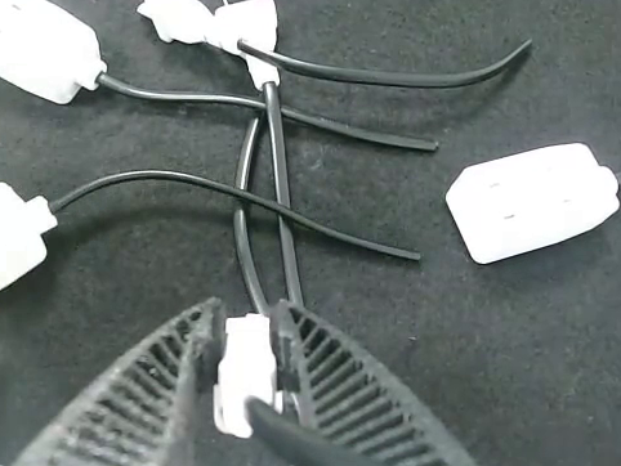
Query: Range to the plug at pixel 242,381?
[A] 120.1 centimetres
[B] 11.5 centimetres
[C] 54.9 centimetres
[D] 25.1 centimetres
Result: B
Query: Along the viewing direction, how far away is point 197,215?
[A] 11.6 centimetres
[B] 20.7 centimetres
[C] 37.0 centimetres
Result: B
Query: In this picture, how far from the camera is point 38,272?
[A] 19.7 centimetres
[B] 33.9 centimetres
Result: A
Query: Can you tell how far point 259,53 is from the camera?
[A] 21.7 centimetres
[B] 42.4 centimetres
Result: A
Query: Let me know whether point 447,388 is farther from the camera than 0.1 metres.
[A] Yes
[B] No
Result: A
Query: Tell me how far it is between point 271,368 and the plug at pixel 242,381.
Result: 0.6 centimetres.
